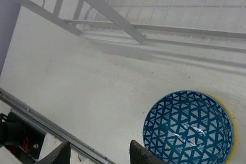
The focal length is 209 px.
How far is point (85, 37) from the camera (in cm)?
42.5
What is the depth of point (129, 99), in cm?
40.9
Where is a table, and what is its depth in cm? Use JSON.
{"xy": [82, 83], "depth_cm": 49.2}
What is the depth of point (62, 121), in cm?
52.2
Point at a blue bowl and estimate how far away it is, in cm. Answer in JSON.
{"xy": [188, 134], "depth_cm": 31.1}
